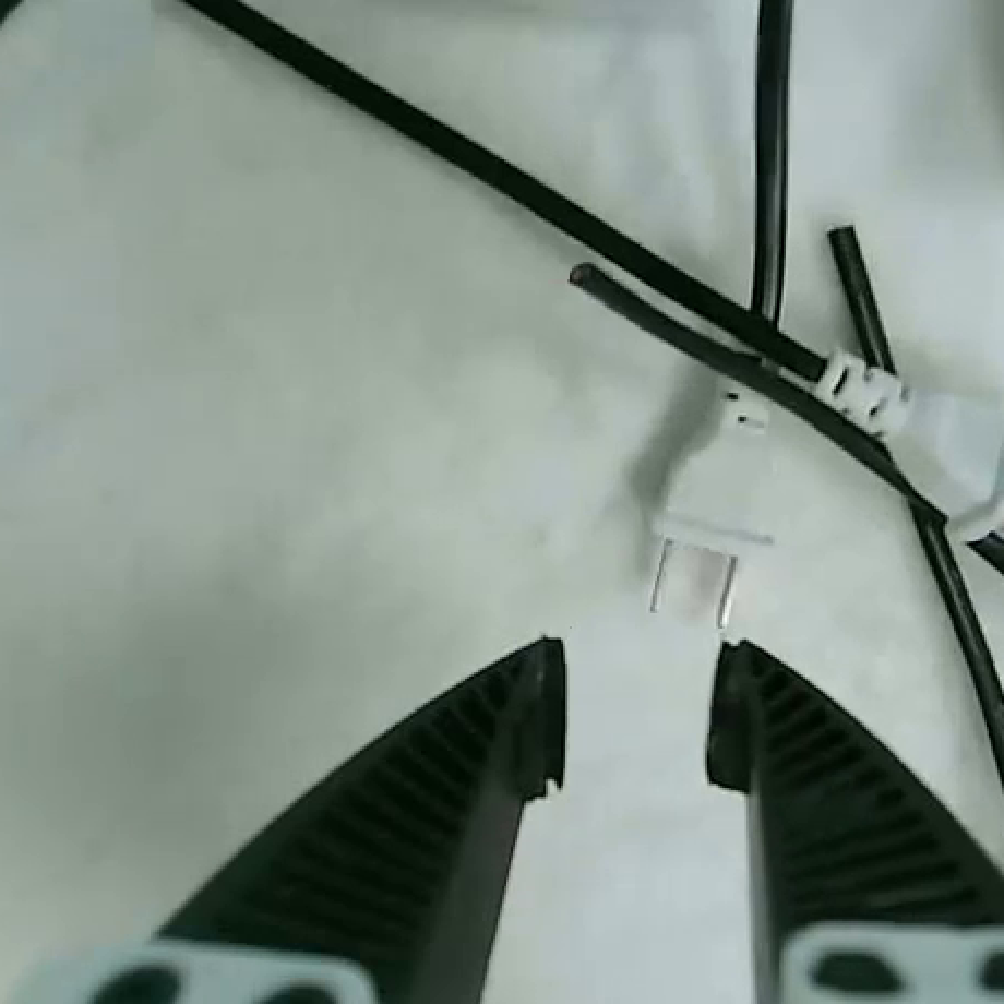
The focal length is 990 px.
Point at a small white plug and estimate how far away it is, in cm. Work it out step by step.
Pixel: (714, 514)
Endpoints: (669, 487), (767, 528)
Span in pixels = sqrt((767 - 669)**2 + (528 - 487)**2) = 106 px
Actual span ~ 2.1 cm
Depth = focal length * actual span / span in pixels = 990 * 2.1 / 106 = 19.6 cm
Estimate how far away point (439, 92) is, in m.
0.175
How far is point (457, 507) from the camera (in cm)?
19.0
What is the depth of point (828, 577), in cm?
19.0
